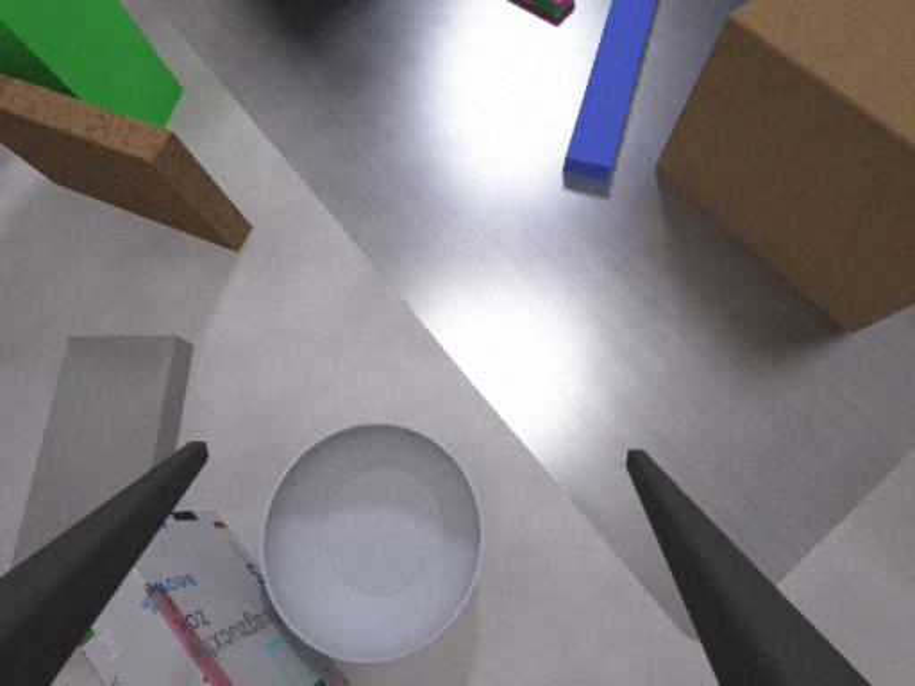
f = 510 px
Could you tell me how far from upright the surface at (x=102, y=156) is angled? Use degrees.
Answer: 0
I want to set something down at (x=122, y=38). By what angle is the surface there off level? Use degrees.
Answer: 90
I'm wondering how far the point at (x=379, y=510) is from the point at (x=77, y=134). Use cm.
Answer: 19
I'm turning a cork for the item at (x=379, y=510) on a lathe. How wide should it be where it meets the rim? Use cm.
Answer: 8
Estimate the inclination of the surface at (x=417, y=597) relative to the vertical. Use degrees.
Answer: 57
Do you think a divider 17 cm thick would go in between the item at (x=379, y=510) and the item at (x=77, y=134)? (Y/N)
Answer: N
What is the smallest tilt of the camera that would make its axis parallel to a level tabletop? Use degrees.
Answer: 72
